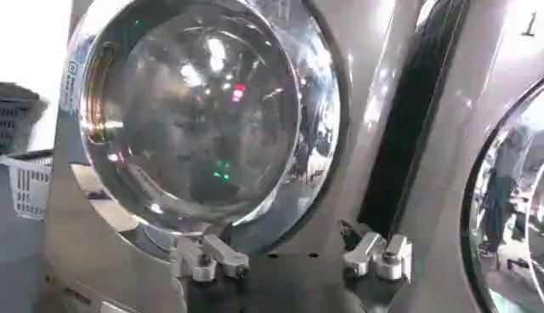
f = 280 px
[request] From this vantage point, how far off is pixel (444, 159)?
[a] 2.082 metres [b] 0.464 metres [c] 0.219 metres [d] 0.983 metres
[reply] b
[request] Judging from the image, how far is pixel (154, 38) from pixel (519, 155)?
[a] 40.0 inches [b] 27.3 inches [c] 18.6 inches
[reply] b
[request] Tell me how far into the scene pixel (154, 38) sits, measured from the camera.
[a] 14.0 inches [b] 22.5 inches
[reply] b
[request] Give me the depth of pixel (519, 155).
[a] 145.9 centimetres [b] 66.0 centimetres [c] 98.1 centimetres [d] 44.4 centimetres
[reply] d
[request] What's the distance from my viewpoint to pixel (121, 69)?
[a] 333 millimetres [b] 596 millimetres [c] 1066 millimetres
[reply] b
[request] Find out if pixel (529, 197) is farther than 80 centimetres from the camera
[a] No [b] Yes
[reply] a
